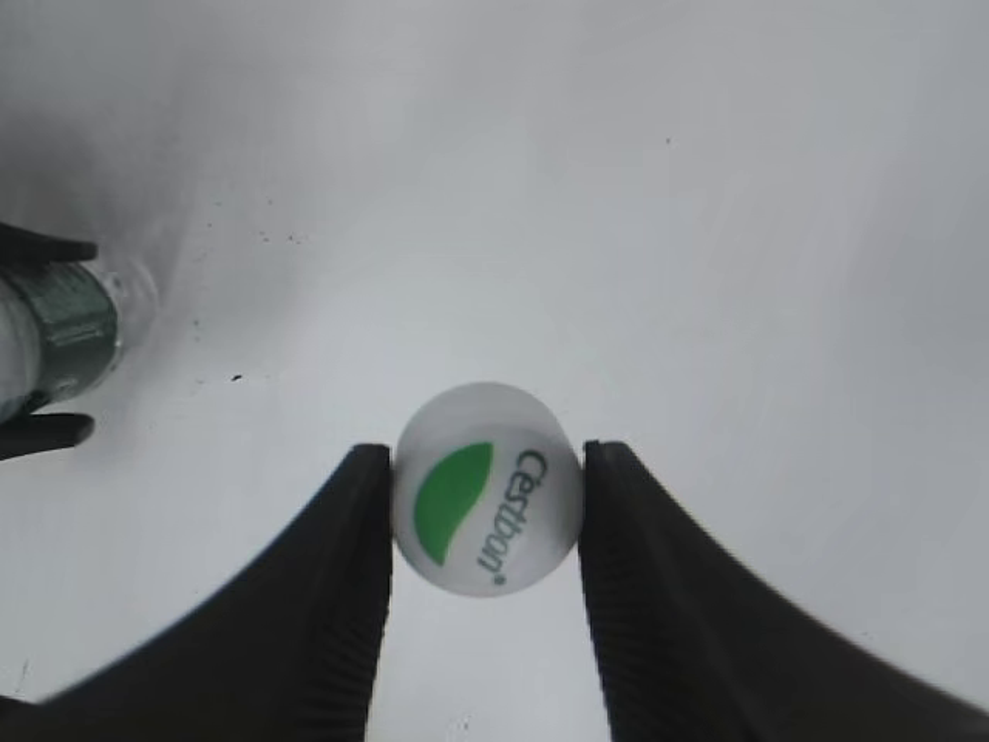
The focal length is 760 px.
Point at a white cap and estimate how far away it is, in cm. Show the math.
Location: (487, 489)
Edge pixels: (393, 490), (583, 490)
Span in the image = 583 - 393 = 190 px
True span ≈ 2.8 cm
Depth = focal length × true span / span in the image = 760 × 2.8 / 190 = 11.2 cm
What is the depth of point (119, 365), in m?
0.30
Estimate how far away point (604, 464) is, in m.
0.11
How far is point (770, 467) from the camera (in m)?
0.30
